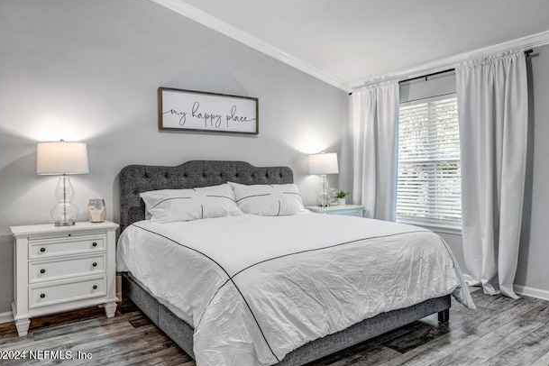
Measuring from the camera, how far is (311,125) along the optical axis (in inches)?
195

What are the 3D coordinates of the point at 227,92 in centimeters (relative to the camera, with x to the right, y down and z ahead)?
(-51, -98, 422)

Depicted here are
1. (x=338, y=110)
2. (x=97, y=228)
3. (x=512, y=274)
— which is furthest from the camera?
(x=338, y=110)

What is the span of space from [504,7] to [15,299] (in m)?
4.43

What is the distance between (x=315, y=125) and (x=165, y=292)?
3168 mm

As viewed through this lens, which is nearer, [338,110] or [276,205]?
[276,205]

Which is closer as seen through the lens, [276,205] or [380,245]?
[380,245]

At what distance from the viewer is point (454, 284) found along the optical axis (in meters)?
2.74

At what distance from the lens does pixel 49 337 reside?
2.75 m

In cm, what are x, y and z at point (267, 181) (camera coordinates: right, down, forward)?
(-8, -2, 442)

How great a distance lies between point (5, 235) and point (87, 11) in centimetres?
200

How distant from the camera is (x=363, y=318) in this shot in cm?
224

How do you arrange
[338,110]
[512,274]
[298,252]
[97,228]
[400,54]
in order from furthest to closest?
[338,110]
[400,54]
[512,274]
[97,228]
[298,252]

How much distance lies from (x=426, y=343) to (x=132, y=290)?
2264mm

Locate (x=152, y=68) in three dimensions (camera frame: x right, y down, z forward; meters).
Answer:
(-1.17, -1.11, 3.75)

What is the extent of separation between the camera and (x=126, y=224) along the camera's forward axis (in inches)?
138

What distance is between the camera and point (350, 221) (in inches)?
124

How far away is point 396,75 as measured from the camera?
4.67 m

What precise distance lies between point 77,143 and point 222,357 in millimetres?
2164

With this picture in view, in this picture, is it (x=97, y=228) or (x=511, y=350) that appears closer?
(x=511, y=350)

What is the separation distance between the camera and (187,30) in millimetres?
3946

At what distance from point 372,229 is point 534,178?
1888 millimetres

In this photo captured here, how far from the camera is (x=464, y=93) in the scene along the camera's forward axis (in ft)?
12.8
